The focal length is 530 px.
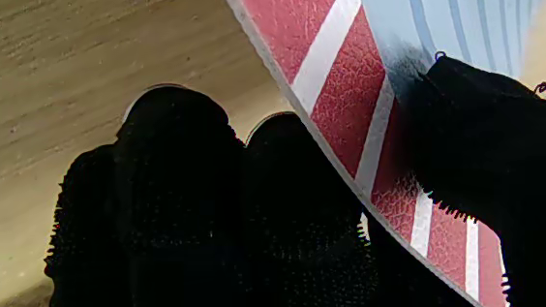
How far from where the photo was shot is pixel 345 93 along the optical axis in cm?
8.9

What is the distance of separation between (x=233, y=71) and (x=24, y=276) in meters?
0.122

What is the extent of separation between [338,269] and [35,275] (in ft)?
0.583

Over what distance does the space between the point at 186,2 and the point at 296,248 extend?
73 millimetres

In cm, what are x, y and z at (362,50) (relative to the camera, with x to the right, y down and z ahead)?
(1.6, -1.8, 9.3)

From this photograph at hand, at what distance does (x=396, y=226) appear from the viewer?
0.099m

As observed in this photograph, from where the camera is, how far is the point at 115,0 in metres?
0.123

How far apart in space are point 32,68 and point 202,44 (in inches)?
1.59

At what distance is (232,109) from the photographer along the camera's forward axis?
0.618 feet

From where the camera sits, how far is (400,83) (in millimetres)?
104

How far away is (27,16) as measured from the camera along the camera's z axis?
11.6 centimetres

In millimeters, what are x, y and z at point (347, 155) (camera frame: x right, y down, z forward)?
(13, 0, 89)

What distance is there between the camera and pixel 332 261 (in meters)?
0.087

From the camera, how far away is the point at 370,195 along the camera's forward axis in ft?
0.307

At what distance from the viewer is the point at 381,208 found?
0.315ft

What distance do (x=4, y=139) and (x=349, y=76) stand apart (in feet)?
0.320

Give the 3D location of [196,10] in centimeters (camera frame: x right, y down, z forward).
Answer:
(-1.8, -3.5, 13.6)
